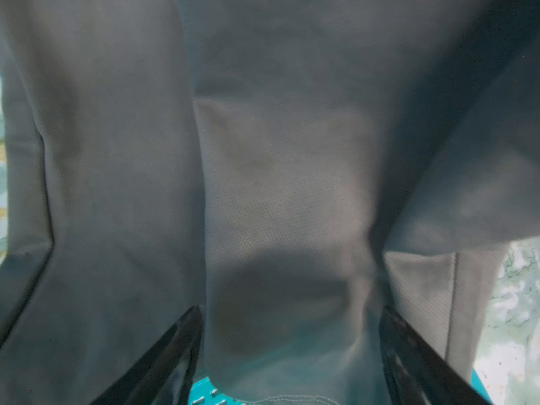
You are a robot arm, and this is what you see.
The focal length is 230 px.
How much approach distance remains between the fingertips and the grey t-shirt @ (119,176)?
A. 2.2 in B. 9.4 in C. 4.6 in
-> A. 2.2 in
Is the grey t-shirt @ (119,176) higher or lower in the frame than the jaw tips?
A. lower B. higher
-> B. higher
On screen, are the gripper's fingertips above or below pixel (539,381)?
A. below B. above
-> B. above
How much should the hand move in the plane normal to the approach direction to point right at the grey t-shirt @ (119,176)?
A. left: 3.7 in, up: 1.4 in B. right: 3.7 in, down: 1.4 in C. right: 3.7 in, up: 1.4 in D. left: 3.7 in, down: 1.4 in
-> A. left: 3.7 in, up: 1.4 in
